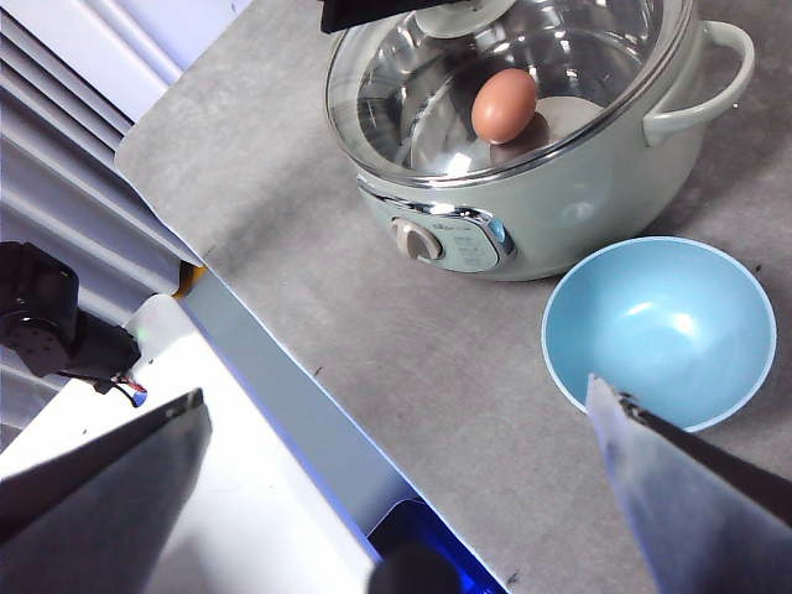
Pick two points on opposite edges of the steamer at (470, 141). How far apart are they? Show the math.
Physical size ≈ 23.0 cm
Edge pixels: (339, 141), (701, 141)
Size in pixels = 701 − 339 = 362 px
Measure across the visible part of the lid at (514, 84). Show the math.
Physical size ≈ 21.3 cm
Edge pixels: (328, 110), (659, 65)
Size in pixels = √((659 − 328)² + (110 − 65)²) = 334 px
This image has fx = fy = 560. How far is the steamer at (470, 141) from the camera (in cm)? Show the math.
Depth = focal length × physical size / size in pixels = 560 × 23.0 / 362 = 35.6 cm
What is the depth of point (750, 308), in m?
0.303
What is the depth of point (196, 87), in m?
0.770
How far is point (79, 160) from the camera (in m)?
1.387
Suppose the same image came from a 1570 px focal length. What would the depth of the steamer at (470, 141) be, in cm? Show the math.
Depth = focal length × physical size / size in pixels = 1570 × 23.0 / 362 = 99.8 cm
